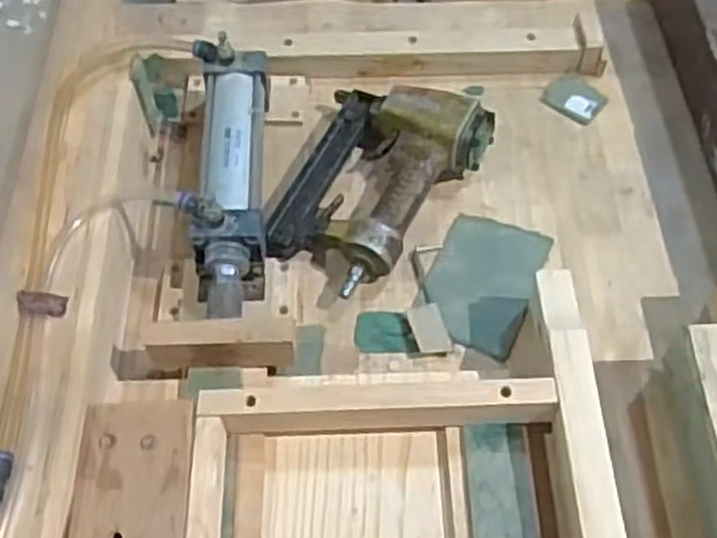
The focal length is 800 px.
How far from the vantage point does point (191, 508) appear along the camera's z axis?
56.1 centimetres

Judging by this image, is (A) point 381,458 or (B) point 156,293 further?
(B) point 156,293

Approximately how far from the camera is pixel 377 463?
63.4 cm

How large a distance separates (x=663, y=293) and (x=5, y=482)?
1.842 feet

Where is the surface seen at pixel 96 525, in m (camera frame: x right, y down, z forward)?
(-0.180, 0.176, 0.550)

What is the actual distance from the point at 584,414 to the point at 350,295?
23.0 centimetres

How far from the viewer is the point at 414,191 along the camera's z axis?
0.738 m

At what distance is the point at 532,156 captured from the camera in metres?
0.815

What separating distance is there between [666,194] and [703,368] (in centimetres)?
24.4

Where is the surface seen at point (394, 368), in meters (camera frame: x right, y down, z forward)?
(0.031, 0.085, 0.688)

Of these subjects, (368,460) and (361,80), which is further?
(361,80)

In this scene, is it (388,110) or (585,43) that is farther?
(585,43)

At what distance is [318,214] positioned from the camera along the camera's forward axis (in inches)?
29.72

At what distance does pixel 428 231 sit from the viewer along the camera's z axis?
2.505 feet

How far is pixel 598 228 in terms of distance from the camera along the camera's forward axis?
769 mm

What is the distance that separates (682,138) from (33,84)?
0.624 m

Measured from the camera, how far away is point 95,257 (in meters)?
0.640

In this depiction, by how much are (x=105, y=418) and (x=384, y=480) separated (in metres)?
0.217

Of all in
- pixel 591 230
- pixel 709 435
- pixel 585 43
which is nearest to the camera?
pixel 709 435

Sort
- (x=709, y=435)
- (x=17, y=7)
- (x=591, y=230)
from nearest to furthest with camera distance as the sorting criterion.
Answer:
(x=709, y=435) < (x=17, y=7) < (x=591, y=230)

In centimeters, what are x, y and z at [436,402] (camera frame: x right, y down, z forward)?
(6.0, 10.2, 61.4)

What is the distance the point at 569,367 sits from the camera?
0.610 meters

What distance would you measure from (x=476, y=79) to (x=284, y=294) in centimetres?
33.4
